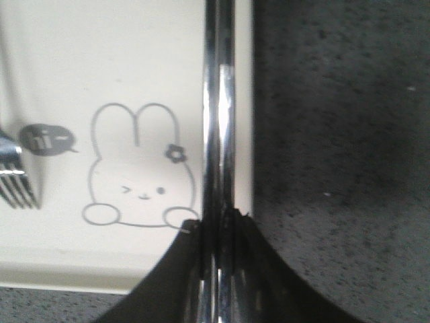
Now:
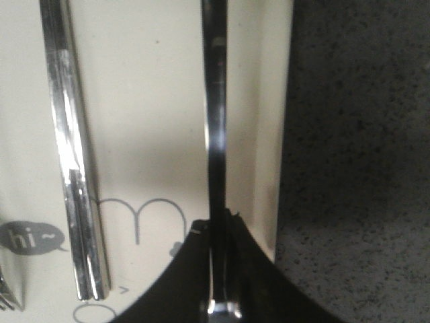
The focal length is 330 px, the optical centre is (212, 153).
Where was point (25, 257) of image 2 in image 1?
[41, 157]
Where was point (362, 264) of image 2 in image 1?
[336, 165]
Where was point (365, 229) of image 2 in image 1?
[337, 131]
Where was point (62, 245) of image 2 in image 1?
[73, 147]
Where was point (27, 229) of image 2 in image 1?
[43, 131]
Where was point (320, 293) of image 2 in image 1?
[298, 193]
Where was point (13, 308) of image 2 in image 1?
[31, 206]
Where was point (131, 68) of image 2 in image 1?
out of view
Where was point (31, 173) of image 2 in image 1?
[47, 80]
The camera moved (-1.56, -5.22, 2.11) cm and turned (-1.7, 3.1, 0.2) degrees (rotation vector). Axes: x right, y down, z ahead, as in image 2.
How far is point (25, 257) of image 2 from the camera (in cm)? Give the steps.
Same point in image 1: (41, 157)
Lens distortion: small
Corrected for the turn = (41, 157) rotated by (1.7, -3.1, -0.2) degrees = (18, 148)
Shift in y = 148 − 257 = -109 px
Pixels from centre = 148 − 153 = -5 px
Depth = (focal length × move down − pixels from centre × move ahead) / shift = (330 × (-5.22) − (-5) × 2.11) / (-109) = (-1722.6 − (-10.55)) / (-109) = -1712.05 / (-109) = 15.7 cm
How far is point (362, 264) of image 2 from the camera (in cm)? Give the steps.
Same point in image 1: (336, 165)
Lens distortion: small
Corrected for the turn = (336, 165) rotated by (1.7, -3.1, -0.2) degrees = (316, 155)
Shift in y = 155 − 264 = -109 px
Pixels from centre = 155 − 153 = 2 px
Depth = (focal length × move down − pixels from centre × move ahead) / shift = (330 × (-5.22) − 2 × 2.11) / (-109) = (-1722.6 − 4.22) / (-109) = -1726.82 / (-109) = 15.8 cm
